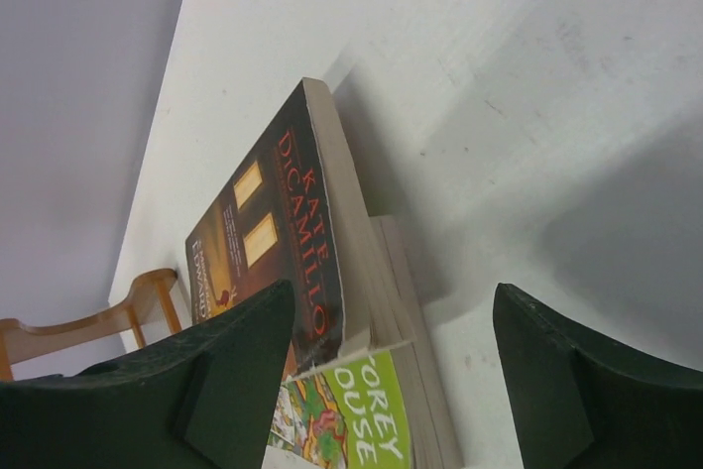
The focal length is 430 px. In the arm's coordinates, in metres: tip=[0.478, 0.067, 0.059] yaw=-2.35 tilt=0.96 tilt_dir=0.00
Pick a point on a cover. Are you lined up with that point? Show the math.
Cover: pixel (260, 240)
Going straight down, the gripper lands at: (474, 260)
Offset right in the image ≈ -0.112 m
Offset up in the image ≈ -0.006 m, after correcting for the viewing angle (in raw pixels, the point is above the landing spot)
Image right, in the arm's axes = (cos(yaw), sin(yaw)) = (cos(-2.35), sin(-2.35)) = (-0.703, -0.711)
Image up, in the arm's axes = (-sin(yaw), cos(yaw)) = (0.711, -0.703)
Move = offset right × image right + offset up × image up = -0.112 × (-0.703, -0.711) + (-0.006) × (0.711, -0.703) = (0.074, 0.084) m
Target = tip + move = (0.478, 0.067) + (0.074, 0.084) = (0.552, 0.151) m
Distance to move = √(0.074² + 0.084²) = 0.112 m
Lined up (within 0.02 m)? 0.112 ≥ 0.02, so no
